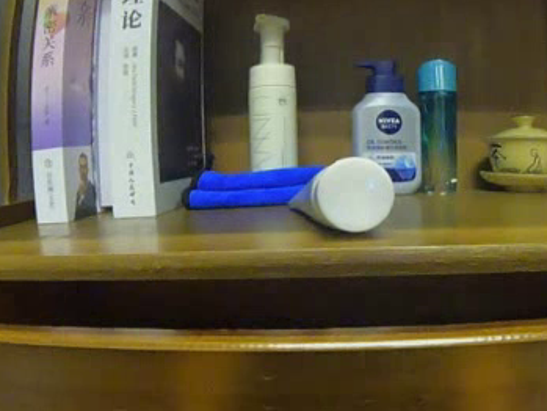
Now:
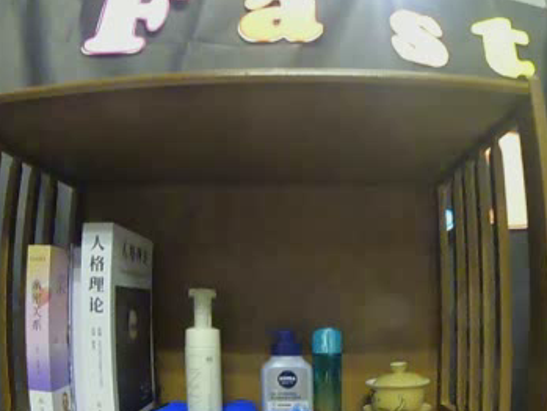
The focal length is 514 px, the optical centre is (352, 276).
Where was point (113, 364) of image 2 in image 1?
[152, 103]
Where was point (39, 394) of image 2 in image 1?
[46, 154]
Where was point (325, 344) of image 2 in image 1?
[437, 79]
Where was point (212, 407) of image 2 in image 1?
[286, 160]
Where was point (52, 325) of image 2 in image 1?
[69, 60]
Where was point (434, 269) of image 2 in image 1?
out of view
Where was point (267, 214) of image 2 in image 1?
out of view
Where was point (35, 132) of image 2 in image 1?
out of view
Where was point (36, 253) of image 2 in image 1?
out of view
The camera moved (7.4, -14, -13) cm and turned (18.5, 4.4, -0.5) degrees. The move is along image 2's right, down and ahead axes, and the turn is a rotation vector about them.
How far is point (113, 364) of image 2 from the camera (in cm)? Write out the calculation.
Match in image 1: (152, 103)
Lens distortion: too large to triangulate
Estimated depth ~ 47.8 cm
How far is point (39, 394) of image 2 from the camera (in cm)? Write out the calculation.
Match in image 1: (46, 154)
Lens distortion: too large to triangulate
Estimated depth ~ 44.9 cm
